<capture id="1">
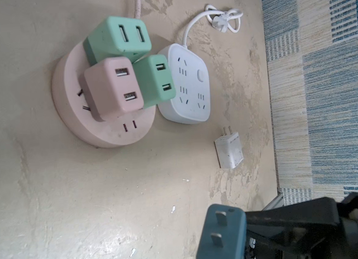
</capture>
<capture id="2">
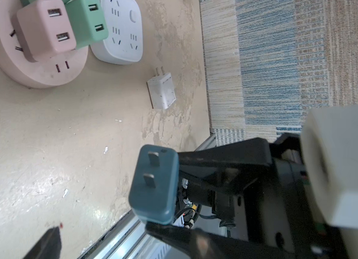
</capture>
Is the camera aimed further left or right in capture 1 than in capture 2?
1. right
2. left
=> 2.
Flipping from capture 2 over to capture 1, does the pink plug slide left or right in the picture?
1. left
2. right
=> 2.
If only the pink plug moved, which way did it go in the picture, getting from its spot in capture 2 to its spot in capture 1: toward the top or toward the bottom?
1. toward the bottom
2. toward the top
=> 1.
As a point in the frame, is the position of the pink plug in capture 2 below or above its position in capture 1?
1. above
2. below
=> 1.
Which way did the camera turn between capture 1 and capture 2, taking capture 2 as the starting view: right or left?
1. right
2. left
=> 2.
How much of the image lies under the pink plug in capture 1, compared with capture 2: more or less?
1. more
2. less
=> 2.
